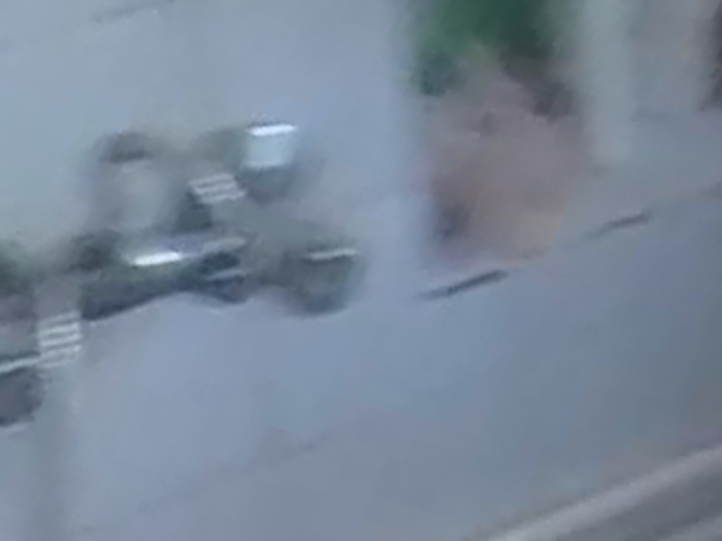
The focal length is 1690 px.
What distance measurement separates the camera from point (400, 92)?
2.979 ft

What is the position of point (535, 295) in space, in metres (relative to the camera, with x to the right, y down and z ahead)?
(0.101, 0.014, 0.977)

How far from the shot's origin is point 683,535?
1121 millimetres

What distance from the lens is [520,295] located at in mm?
970

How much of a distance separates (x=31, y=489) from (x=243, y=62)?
0.251 metres

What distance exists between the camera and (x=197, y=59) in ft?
2.730

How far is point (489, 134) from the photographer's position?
937mm

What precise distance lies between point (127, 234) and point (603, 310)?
346 millimetres

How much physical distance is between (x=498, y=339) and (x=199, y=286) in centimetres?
24.1

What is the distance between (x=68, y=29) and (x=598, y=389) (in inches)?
16.50

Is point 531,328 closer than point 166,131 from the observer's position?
No

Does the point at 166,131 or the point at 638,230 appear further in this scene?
the point at 638,230

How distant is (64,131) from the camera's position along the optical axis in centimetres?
82.9

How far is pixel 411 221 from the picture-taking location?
0.904m

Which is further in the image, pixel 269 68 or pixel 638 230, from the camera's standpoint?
pixel 638 230

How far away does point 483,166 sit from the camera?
0.937 meters

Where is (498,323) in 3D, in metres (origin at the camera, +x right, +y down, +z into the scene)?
(0.079, 0.031, 0.976)

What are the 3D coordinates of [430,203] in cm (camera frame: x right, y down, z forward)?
(3.8, -3.6, 91.6)

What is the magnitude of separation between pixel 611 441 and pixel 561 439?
37 mm

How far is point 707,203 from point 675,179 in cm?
2.7

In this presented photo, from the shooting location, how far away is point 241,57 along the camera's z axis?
841 millimetres
